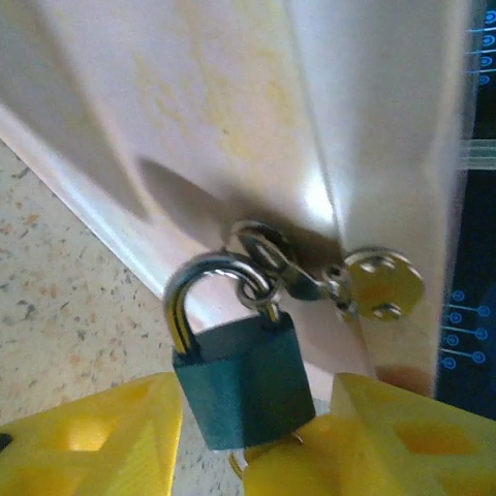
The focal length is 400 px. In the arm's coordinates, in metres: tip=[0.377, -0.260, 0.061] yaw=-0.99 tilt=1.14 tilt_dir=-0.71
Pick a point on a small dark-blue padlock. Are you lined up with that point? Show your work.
Small dark-blue padlock: at (245, 377)
Spot straight below the gripper: (255, 395)
Gap right in the image: about -0.012 m
Gap up in the image: about 0.011 m
Image right, in the arm's axes = (cos(yaw), sin(yaw)) = (cos(-0.99), sin(-0.99)) = (0.549, -0.836)
Image up, in the arm's axes = (-sin(yaw), cos(yaw)) = (0.836, 0.549)
Move = gap right * image right + gap up * image up = -0.012 * (0.549, -0.836) + 0.011 * (0.836, 0.549) = (0.003, 0.016) m
Target = tip + move = (0.377, -0.260) + (0.003, 0.016) = (0.380, -0.244) m
Length of the move = sqrt(0.003^2 + 0.016^2) = 0.016 m
Lined up (within 0.02 m)? 0.016 < 0.02, so yes
